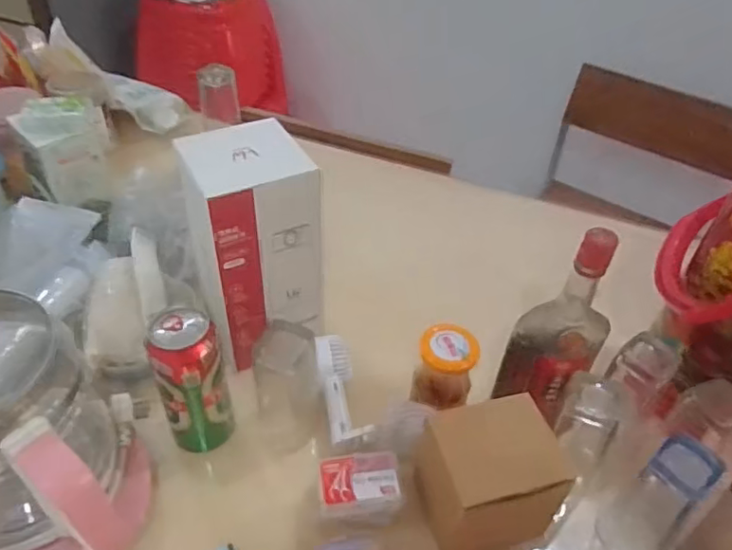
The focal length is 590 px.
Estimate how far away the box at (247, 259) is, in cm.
64.6
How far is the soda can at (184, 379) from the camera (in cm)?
57.3
